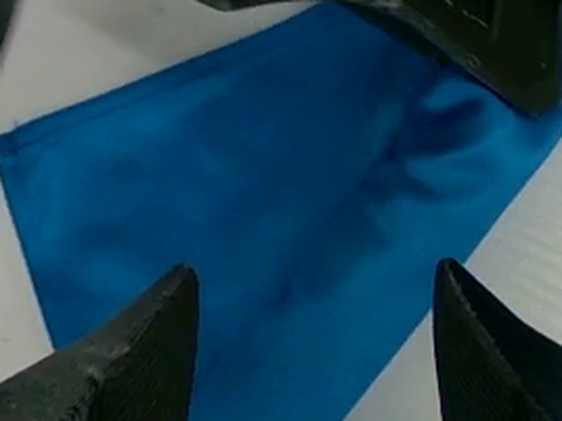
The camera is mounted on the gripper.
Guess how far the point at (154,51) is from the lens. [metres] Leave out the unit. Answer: 0.28
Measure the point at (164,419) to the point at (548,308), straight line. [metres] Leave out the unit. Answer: 0.15
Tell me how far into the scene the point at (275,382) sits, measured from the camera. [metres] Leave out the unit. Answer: 0.25
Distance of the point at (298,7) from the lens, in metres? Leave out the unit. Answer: 0.27
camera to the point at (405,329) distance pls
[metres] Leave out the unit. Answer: 0.25
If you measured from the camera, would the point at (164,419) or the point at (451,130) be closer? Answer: point at (164,419)
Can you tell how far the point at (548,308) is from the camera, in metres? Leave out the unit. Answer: 0.24
